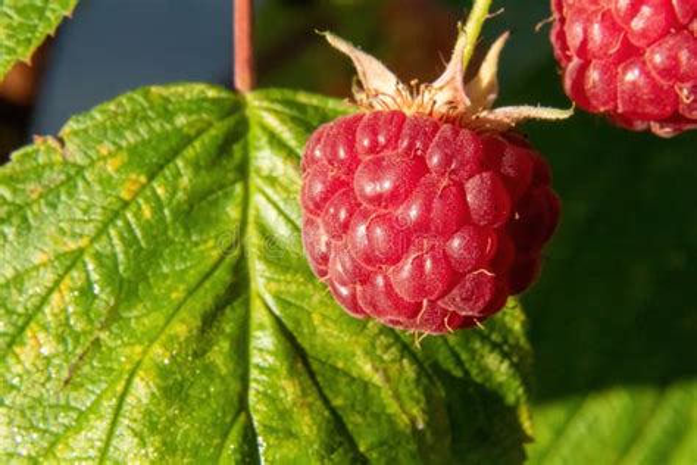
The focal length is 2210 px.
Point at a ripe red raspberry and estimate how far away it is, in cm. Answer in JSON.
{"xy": [425, 197], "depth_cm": 16.0}
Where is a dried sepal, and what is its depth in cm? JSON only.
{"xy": [441, 89], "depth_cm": 16.5}
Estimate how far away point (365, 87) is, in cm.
16.8
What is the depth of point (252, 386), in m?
0.173
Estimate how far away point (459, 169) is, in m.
0.159
